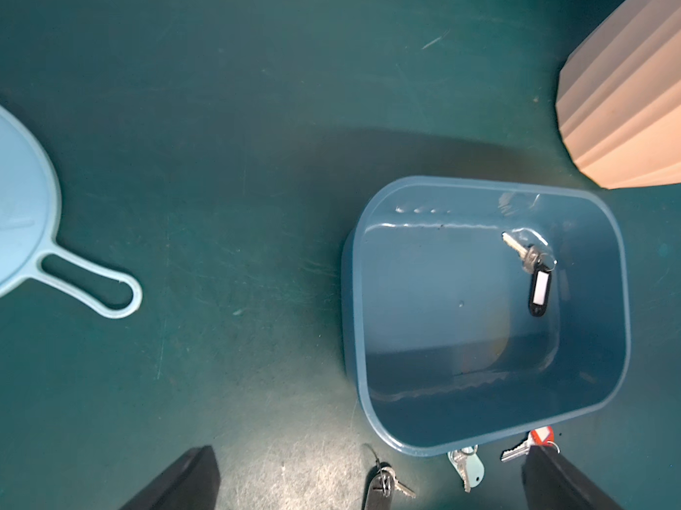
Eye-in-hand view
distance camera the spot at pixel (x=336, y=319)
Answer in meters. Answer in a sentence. The estimated depth of the spot at pixel (x=336, y=319) from the camera is 0.250 meters.
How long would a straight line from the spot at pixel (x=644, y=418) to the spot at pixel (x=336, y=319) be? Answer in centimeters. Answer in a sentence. Taking depth into account, the spot at pixel (x=644, y=418) and the spot at pixel (x=336, y=319) are 37.8 centimeters apart.
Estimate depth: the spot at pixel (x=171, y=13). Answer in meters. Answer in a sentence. The distance from the camera to the spot at pixel (x=171, y=13) is 0.234 meters.
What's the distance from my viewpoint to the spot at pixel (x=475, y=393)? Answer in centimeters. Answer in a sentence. Measured from the camera, the spot at pixel (x=475, y=393) is 26.8 centimeters away.
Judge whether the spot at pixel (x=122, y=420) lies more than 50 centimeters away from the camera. No.
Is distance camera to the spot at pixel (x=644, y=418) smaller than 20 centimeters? No.
